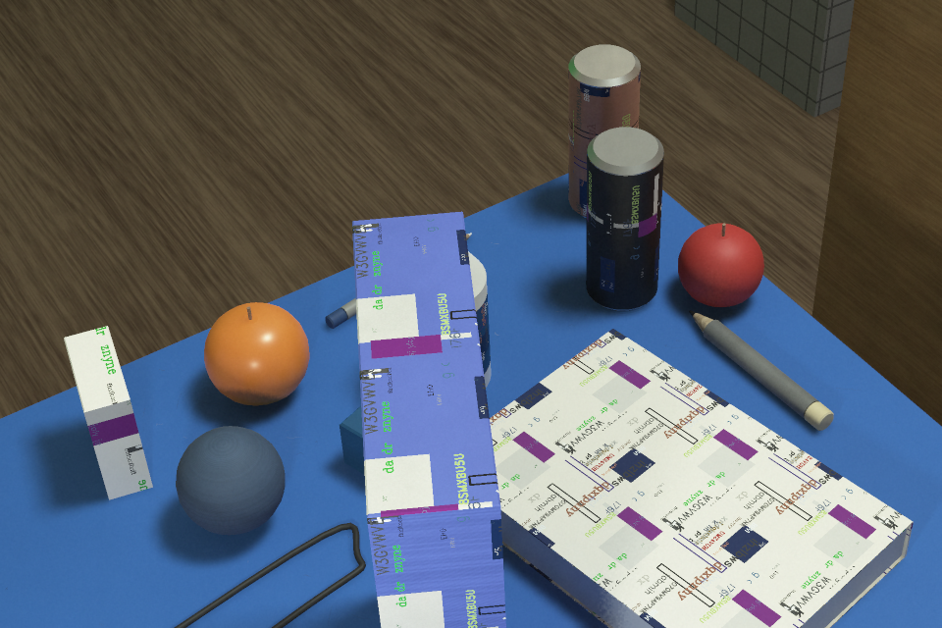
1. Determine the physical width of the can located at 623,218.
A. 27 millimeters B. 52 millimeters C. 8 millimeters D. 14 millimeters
B. 52 millimeters
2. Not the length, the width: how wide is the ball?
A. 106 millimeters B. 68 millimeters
B. 68 millimeters
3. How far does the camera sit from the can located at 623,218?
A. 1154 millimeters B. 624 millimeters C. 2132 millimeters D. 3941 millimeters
A. 1154 millimeters
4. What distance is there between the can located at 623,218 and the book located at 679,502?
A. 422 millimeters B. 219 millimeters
B. 219 millimeters
